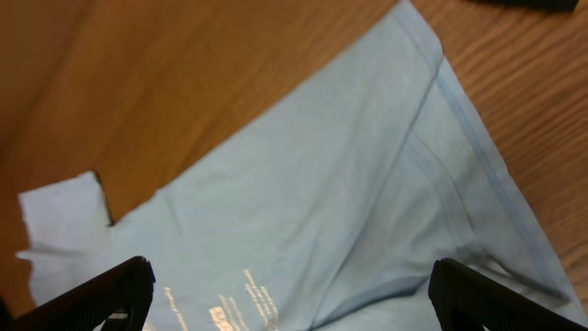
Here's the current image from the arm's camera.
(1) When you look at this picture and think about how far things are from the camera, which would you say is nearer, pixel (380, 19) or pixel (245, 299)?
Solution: pixel (380, 19)
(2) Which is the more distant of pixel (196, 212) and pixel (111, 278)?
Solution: pixel (196, 212)
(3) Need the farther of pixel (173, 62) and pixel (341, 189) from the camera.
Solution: pixel (173, 62)
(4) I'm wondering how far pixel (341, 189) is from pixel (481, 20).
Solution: 17.4 centimeters
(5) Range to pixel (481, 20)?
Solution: 22.5 centimeters
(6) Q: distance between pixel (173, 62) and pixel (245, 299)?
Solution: 28.3 centimeters
